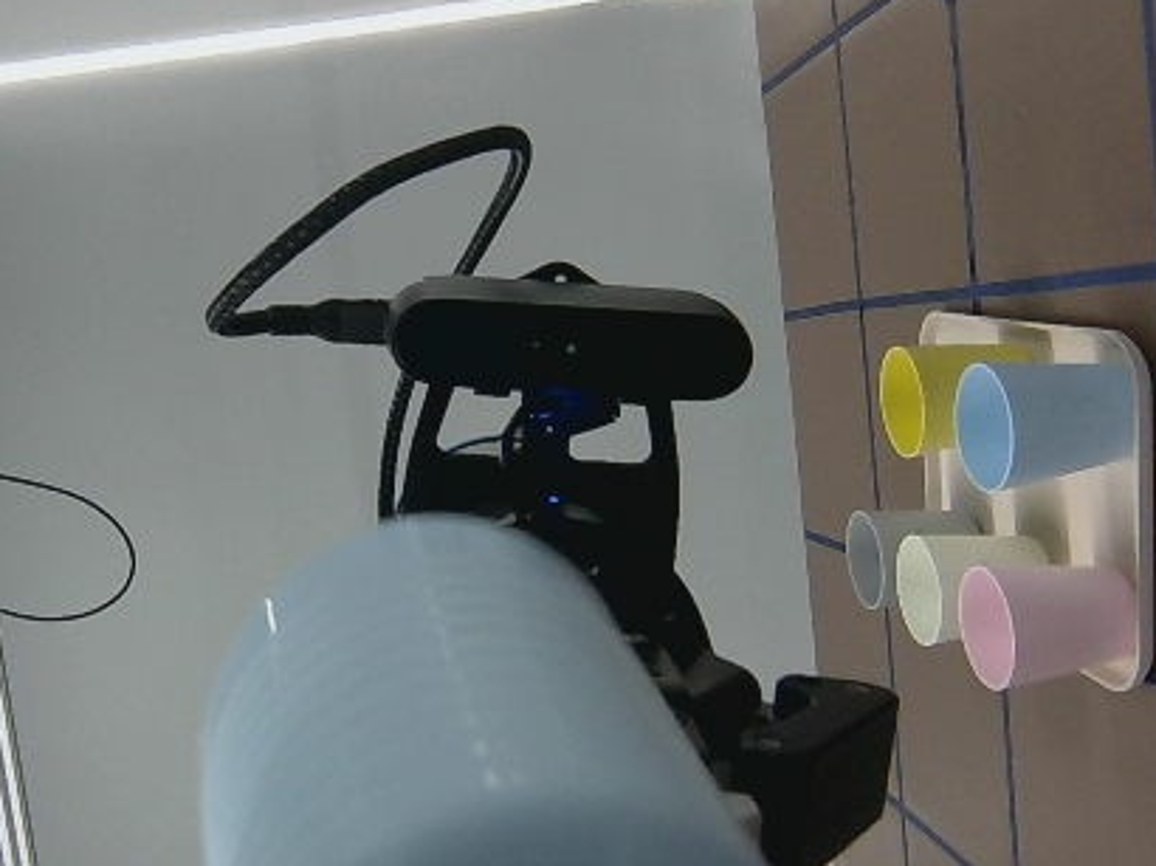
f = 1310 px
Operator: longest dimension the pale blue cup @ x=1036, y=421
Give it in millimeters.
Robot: 98 mm
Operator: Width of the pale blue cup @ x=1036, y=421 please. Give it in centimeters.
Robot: 6.5 cm
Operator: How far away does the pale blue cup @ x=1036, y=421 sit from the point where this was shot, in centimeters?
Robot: 73.6 cm
